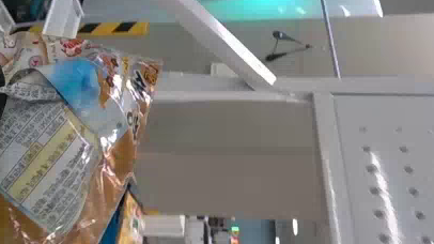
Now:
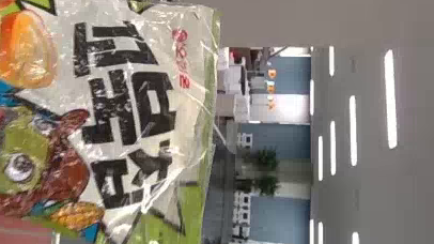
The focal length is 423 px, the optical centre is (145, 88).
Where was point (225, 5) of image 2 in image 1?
[178, 176]
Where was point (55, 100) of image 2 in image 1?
out of view
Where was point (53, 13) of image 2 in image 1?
out of view
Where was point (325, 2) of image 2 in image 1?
[273, 178]
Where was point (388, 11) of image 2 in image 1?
hidden
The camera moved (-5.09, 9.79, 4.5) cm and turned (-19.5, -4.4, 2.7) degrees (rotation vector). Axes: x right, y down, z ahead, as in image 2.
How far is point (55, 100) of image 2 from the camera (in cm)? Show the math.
Same point in image 1: out of view, so can't triangulate
Estimated depth ≈ 22.0 cm
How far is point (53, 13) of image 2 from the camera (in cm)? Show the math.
Same point in image 1: out of view, so can't triangulate
Estimated depth ≈ 23.7 cm
